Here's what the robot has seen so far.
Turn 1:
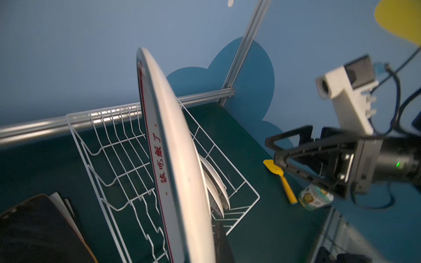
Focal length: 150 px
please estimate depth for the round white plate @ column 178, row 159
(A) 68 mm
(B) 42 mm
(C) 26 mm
(A) 68 mm
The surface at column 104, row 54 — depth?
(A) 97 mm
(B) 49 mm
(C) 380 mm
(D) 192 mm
(C) 380 mm
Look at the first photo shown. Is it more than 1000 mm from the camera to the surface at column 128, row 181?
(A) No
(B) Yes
(A) No
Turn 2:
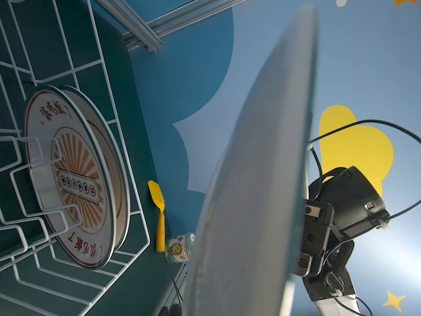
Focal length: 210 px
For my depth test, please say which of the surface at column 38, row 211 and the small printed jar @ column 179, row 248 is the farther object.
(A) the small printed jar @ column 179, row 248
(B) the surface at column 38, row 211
(A) the small printed jar @ column 179, row 248
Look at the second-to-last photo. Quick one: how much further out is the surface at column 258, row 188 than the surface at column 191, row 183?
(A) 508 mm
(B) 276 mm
(A) 508 mm
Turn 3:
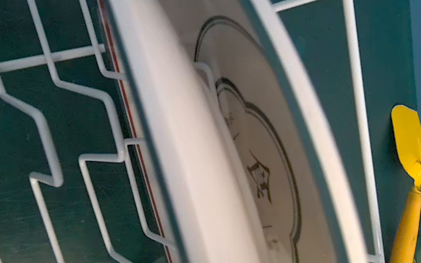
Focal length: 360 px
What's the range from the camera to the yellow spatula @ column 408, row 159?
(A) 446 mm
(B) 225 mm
(A) 446 mm
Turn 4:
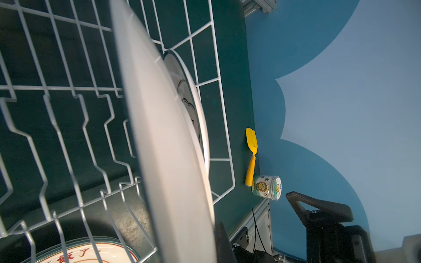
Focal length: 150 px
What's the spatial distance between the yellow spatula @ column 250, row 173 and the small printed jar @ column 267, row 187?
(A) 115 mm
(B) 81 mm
(B) 81 mm
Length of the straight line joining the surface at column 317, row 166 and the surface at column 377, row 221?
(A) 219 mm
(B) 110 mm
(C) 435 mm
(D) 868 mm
(A) 219 mm
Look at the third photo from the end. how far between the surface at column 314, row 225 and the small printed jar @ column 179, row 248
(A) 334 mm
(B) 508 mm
(B) 508 mm
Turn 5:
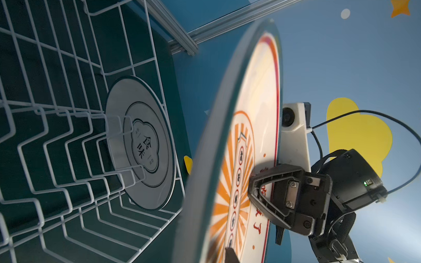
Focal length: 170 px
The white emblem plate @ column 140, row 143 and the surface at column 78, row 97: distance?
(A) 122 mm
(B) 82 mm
(A) 122 mm
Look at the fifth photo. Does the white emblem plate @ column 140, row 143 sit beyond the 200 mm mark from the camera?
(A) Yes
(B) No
(A) Yes
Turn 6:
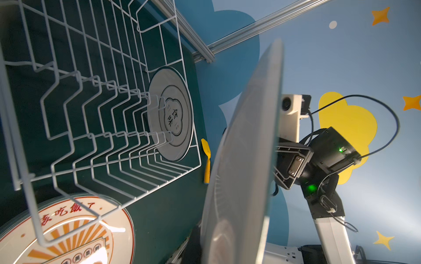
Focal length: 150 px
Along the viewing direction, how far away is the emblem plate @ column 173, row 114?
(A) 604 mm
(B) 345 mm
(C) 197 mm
(B) 345 mm
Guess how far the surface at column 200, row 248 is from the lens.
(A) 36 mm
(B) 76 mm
(B) 76 mm
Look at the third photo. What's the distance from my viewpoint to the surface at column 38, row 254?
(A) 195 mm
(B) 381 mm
(A) 195 mm
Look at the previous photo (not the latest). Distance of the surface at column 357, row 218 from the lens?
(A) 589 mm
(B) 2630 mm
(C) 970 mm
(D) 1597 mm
(A) 589 mm
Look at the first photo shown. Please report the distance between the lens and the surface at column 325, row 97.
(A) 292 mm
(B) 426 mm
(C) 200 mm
(C) 200 mm
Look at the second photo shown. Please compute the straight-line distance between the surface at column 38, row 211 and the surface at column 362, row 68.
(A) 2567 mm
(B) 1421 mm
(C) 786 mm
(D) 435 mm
(C) 786 mm
